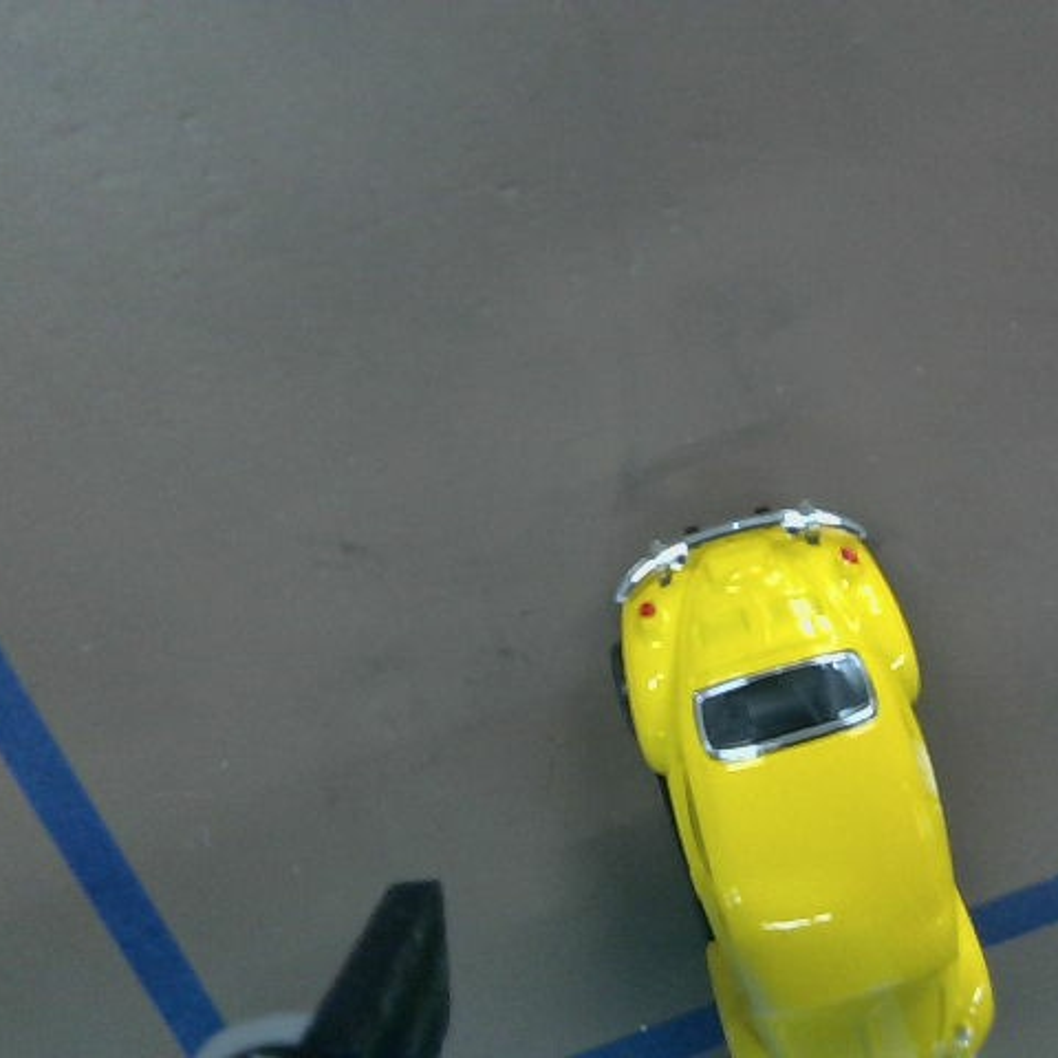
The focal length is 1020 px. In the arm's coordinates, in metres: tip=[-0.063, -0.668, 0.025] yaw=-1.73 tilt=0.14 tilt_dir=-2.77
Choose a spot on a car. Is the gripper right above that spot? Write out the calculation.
Car: pixel (765, 666)
Spot straight below the gripper: (752, 905)
Offset right in the image: about 0.002 m
Offset up in the image: about 0.039 m
Image right, in the arm's axes = (cos(yaw), sin(yaw)) = (cos(-1.73), sin(-1.73)) = (-0.159, -0.987)
Image up, in the arm's axes = (-sin(yaw), cos(yaw)) = (0.987, -0.159)
Move = offset right * image right + offset up * image up = 0.002 * (-0.159, -0.987) + 0.039 * (0.987, -0.159) = (0.038, -0.008) m
Target = tip + move = (-0.063, -0.668) + (0.038, -0.008) = (-0.025, -0.676) m
Length of the move = sqrt(0.038^2 + (-0.008)^2) = 0.039 m
Lined up (within 0.02 m)? 0.039 >= 0.02, so no
